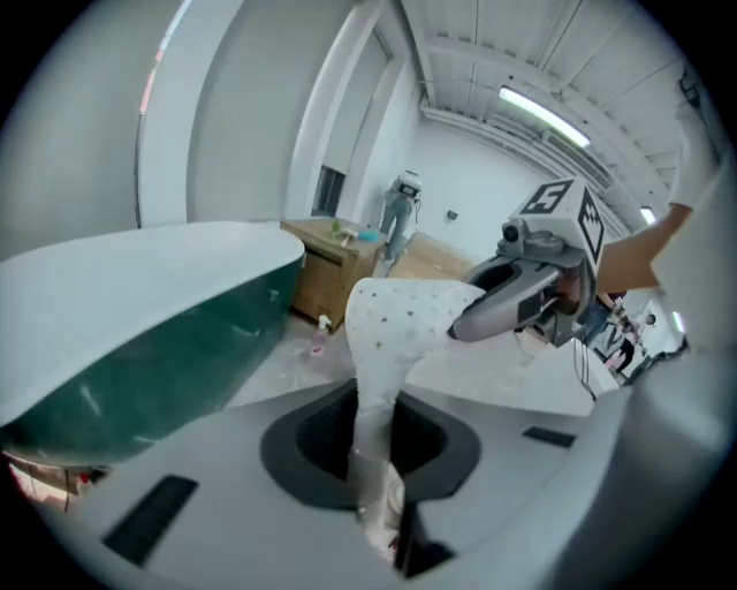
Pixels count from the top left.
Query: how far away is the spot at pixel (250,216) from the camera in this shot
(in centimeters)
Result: The spot at pixel (250,216) sits 100.4 centimeters from the camera.
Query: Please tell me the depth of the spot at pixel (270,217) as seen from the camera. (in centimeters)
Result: The depth of the spot at pixel (270,217) is 116.4 centimeters.
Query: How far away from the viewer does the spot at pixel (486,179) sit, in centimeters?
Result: The spot at pixel (486,179) has a depth from the camera of 233.2 centimeters.
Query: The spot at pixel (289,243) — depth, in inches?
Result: The camera is separated from the spot at pixel (289,243) by 28.5 inches.
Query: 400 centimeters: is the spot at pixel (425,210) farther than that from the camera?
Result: no
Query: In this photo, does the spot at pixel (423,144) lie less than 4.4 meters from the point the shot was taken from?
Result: yes
